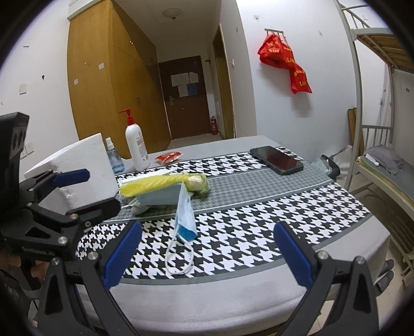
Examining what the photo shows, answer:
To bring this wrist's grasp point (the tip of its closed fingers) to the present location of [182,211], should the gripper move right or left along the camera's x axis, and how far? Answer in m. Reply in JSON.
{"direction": "left", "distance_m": 0.036}

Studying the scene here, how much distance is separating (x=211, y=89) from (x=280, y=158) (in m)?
3.701

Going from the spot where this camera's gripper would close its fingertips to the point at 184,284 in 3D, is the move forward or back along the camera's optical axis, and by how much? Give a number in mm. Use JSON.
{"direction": "forward", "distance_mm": 23}

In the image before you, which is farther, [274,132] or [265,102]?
[274,132]

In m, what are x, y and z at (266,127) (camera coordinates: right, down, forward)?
(0.541, -0.446, 1.343)

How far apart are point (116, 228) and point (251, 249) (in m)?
0.238

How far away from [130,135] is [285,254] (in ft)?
1.523

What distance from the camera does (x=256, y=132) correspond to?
136.8 cm

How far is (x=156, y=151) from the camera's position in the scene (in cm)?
253.0

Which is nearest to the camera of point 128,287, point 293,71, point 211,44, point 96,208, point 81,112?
point 96,208

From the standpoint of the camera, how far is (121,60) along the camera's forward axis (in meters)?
1.240

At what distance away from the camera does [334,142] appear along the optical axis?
144.6 cm

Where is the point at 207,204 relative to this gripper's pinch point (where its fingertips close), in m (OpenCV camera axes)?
(-0.002, 0.015, 0.155)

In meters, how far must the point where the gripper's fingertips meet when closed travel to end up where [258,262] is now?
0.099

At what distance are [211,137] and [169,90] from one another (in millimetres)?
1550

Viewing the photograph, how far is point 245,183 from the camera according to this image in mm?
327

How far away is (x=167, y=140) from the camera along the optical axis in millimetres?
3532

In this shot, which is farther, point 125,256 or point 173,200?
point 173,200

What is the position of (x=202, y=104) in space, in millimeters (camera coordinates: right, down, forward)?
(-112, -1755, 3621)

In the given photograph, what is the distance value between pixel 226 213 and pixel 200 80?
3.890 m

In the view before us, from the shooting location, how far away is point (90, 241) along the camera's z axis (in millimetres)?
217

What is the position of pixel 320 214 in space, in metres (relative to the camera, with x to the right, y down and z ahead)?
(0.185, 0.063, 0.207)

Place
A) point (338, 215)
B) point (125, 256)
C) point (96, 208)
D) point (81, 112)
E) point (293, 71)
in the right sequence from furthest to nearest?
point (81, 112)
point (293, 71)
point (338, 215)
point (96, 208)
point (125, 256)

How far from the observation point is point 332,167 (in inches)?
47.25

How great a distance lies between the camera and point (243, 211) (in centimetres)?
25.2

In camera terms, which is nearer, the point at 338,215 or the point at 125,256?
the point at 125,256

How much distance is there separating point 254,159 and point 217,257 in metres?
0.310
